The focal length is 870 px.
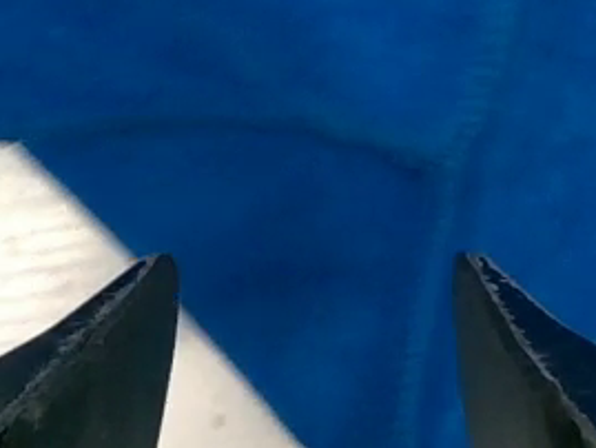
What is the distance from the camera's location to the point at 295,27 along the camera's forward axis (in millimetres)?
177

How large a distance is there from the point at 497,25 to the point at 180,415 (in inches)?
4.61

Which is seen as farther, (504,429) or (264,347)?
(264,347)

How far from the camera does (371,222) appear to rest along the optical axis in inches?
7.86

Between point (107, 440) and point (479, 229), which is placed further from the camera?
point (479, 229)

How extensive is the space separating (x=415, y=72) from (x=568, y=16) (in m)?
0.040

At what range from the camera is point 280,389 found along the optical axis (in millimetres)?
208

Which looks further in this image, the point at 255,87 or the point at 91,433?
the point at 255,87

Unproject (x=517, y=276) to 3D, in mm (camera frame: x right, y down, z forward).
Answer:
(53, 12, 207)

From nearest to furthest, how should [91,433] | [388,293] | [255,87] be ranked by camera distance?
[91,433] < [255,87] < [388,293]

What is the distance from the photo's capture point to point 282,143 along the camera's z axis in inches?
7.61

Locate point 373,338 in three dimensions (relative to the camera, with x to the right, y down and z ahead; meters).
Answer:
(0.018, 0.026, 0.207)

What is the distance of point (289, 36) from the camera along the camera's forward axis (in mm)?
178

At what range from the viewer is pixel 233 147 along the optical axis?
193 millimetres

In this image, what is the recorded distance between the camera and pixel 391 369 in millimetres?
209

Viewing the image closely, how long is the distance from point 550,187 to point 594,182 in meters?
0.011

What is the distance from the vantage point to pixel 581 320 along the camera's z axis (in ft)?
0.694

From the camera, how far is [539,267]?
207mm

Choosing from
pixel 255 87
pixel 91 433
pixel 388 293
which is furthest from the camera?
pixel 388 293

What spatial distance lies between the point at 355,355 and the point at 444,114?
0.199ft

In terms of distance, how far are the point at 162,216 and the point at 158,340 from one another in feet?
0.226

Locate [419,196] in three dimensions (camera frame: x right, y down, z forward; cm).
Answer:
(2.8, -0.7, 19.9)

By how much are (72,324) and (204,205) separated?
0.280ft
